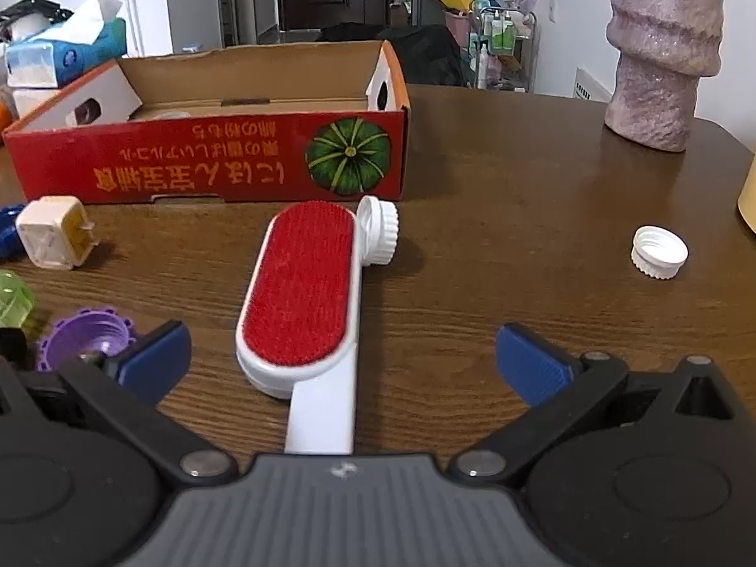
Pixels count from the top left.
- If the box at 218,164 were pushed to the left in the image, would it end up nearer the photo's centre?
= no
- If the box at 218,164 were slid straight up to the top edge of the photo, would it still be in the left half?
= yes
